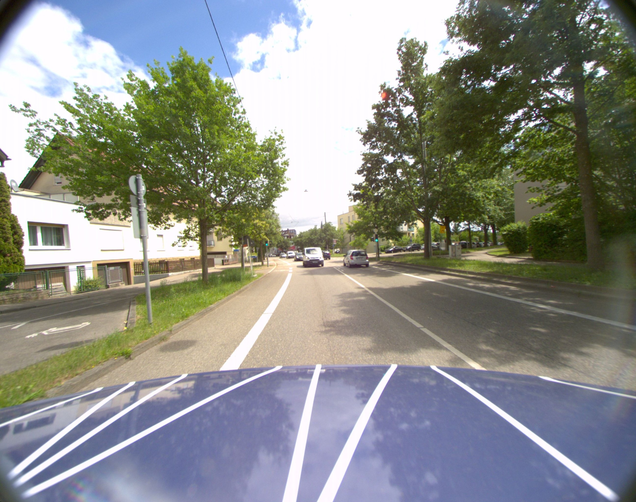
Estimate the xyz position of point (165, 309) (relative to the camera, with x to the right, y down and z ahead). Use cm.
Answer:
(-465, 171, 678)

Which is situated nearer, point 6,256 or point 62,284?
point 6,256

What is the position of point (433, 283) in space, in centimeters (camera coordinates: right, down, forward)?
(528, 139, 1032)

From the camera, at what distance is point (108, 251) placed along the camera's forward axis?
17011 millimetres

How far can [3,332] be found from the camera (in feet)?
20.4

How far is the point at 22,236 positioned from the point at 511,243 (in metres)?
32.8

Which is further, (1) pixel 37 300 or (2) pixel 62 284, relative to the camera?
(2) pixel 62 284

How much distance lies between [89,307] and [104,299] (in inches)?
86.1

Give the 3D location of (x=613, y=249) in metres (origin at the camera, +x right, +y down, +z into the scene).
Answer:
(13.43, -0.17, 10.20)

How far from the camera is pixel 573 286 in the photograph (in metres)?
6.60

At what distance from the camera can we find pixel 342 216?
2707 inches

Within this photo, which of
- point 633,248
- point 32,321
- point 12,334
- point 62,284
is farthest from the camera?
point 62,284

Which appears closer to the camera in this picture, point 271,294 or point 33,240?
point 271,294

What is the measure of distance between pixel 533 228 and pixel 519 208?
745 inches

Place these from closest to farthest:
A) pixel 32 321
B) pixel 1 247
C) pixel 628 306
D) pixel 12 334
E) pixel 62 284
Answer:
pixel 628 306
pixel 12 334
pixel 32 321
pixel 1 247
pixel 62 284

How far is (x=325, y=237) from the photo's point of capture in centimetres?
5369

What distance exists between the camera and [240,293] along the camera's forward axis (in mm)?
9057

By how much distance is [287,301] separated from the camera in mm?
7715

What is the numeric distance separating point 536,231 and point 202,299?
19.1 metres

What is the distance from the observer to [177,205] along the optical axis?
407 inches

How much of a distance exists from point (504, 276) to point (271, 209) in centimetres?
1261

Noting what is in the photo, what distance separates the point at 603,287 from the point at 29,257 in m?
25.0

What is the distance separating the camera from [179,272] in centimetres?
2111
